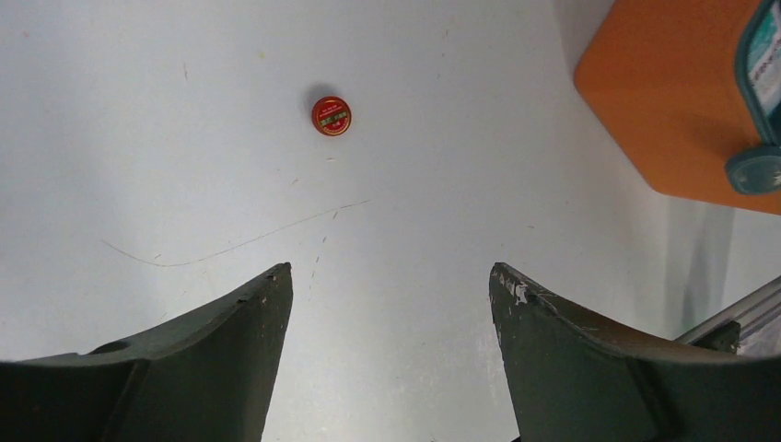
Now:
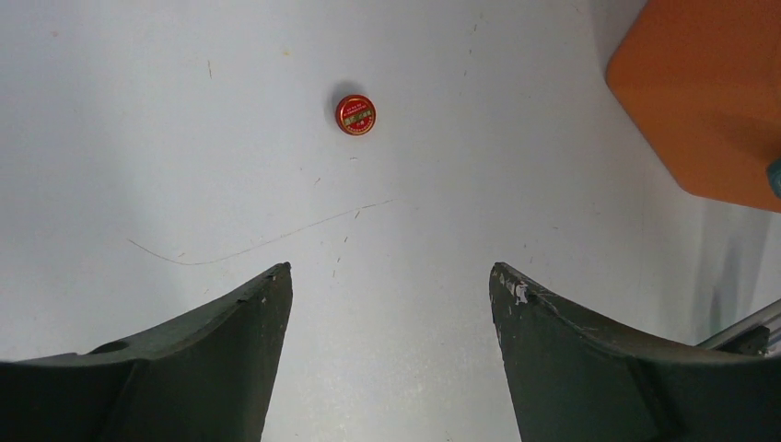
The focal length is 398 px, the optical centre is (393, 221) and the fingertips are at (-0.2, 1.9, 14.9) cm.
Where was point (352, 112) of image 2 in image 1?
[328, 113]
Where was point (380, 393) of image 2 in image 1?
[362, 394]
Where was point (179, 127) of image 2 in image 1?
[154, 128]
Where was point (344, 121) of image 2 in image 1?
[320, 122]
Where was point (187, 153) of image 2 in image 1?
[163, 154]
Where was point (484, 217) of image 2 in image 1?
[462, 217]
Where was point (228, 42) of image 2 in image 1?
[204, 44]
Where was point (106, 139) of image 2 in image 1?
[80, 140]
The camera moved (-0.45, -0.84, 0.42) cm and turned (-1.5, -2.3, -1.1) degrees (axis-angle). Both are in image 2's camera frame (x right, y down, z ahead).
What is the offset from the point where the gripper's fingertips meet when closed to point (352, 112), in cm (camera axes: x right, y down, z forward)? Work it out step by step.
Same point in image 1: (328, 113)
Lens distortion: small
With the camera's turn undone = (328, 113) rotated by (1.5, 2.3, 1.1) degrees = (346, 101)
Shift in y = 101 - 112 = -11 px
Pixels from centre = 101 - 221 = -120 px
Depth = (focal length * move down - pixels from centre * move ahead) / shift = (398 * (-0.84) - (-120) * 0.42) / (-11) = (-334.32 - (-50.4)) / (-11) = -283.92 / (-11) = 25.8 cm
Right of the camera = (x - centre x) * depth / focal length = (352 - 393) * 25.8 / 398 = -2.7 cm
Down from the camera = (y - centre y) * depth / focal length = (112 - 221) * 25.8 / 398 = -7.1 cm
From the fingertips = (right, down, depth) - fingertips = (-2.7, -7.1, 25.8) - (-0.2, 1.9, 14.9) = (-2.5, -9.0, 10.9) cm
Is that point where the fingertips would close? no
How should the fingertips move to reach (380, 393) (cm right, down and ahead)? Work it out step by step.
Same point in image 1: (362, 394)
Lens distortion: small
With the camera's turn undone = (362, 394) rotated by (1.5, 2.3, 1.1) degrees = (375, 381)
Shift in y = 381 - 393 = -12 px
Pixels from centre = 381 - 221 = 160 px
Depth = (focal length * move down - pixels from centre * move ahead) / shift = (398 * (-0.84) - 160 * 0.42) / (-12) = (-334.32 - 67.2) / (-12) = -401.52 / (-12) = 33.5 cm
Right of the camera = (x - centre x) * depth / focal length = (380 - 393) * 33.5 / 398 = -1.1 cm
Down from the camera = (y - centre y) * depth / focal length = (393 - 221) * 33.5 / 398 = 14.5 cm
From the fingertips = (right, down, depth) - fingertips = (-1.1, 14.5, 33.5) - (-0.2, 1.9, 14.9) = (-0.9, 12.6, 18.6) cm
Is that point where the fingertips would close? no
